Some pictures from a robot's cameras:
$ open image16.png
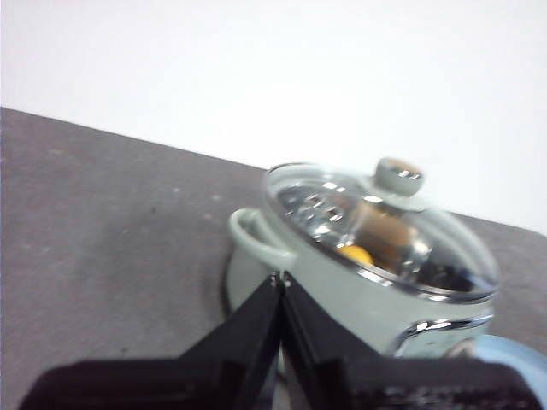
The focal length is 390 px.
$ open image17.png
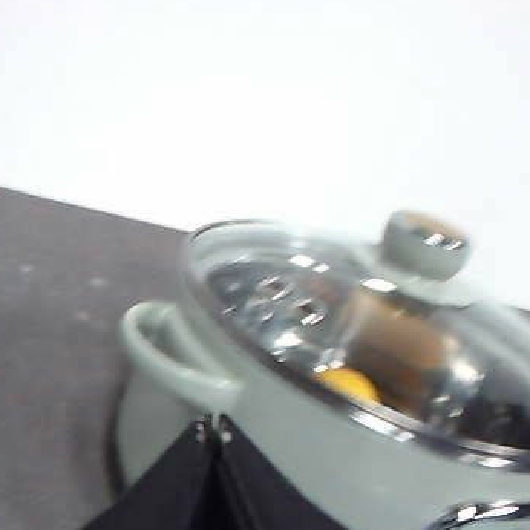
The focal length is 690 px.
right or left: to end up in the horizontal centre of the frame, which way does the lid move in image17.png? Left
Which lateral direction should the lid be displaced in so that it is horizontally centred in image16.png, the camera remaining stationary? Left
